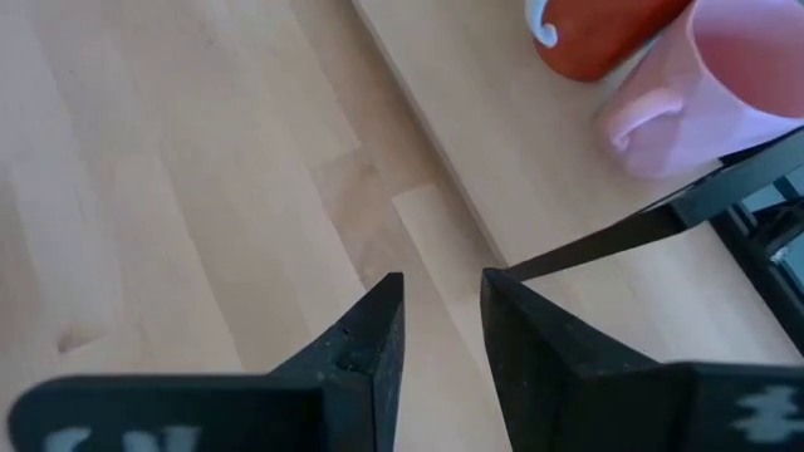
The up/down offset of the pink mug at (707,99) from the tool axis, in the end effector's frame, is 0.044 meters up.
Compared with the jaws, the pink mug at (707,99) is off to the right.
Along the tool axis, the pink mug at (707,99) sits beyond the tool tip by 0.123 meters.
